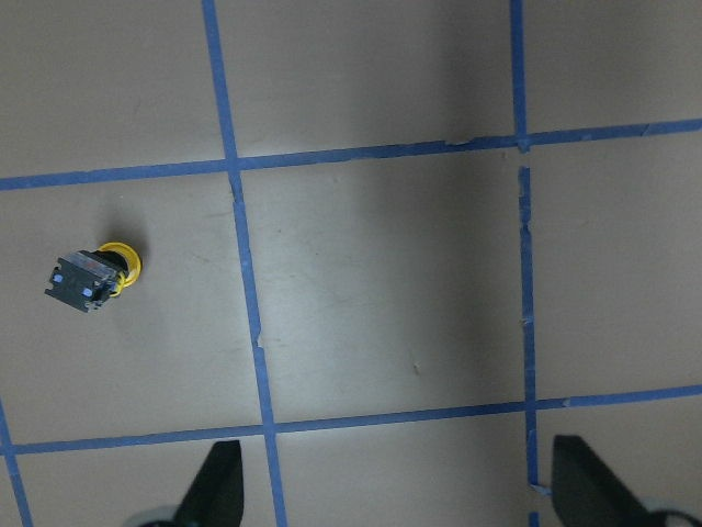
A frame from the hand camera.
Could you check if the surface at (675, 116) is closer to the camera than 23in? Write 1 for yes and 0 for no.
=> 1
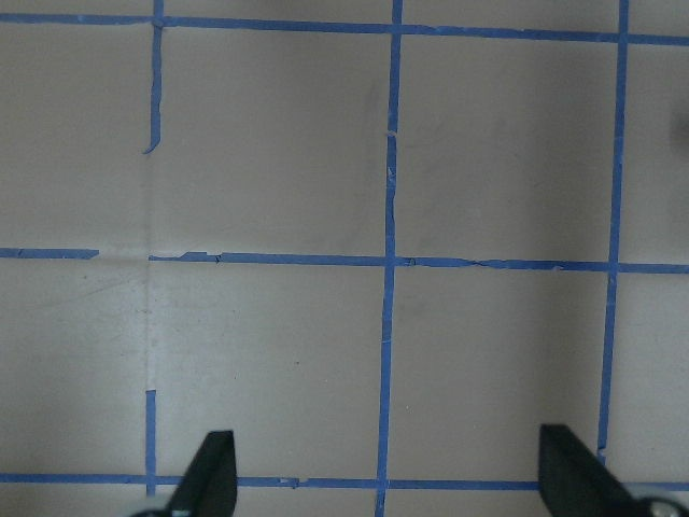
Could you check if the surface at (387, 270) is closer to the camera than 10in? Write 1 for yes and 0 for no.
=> 0
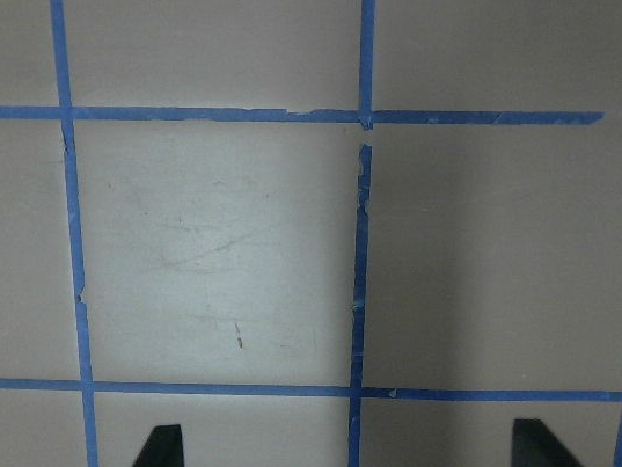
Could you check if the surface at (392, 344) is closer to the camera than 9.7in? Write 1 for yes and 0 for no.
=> 0
